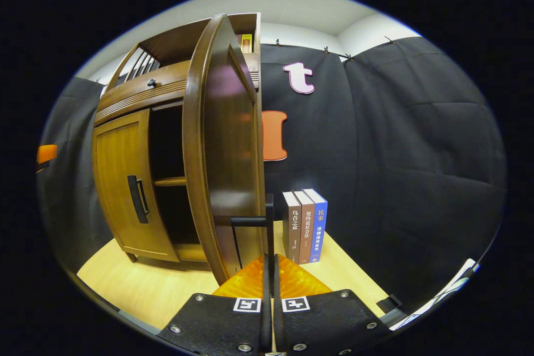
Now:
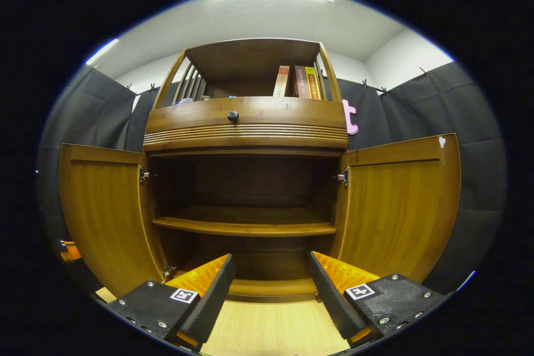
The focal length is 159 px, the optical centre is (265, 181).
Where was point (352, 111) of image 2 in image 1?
[308, 72]
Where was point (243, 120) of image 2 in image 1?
[161, 83]
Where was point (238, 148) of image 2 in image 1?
[156, 107]
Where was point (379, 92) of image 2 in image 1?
[343, 58]
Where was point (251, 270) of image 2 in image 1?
hidden
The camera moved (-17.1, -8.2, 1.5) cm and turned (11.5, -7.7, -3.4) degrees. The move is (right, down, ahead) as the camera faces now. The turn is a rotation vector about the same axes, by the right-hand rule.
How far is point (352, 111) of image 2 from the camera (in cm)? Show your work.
Same point in image 1: (308, 72)
Lens distortion: too large to triangulate
Estimated depth ≈ 92.6 cm
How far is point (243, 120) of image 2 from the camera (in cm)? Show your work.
Same point in image 1: (161, 83)
Lens distortion: too large to triangulate
Estimated depth ≈ 35.4 cm
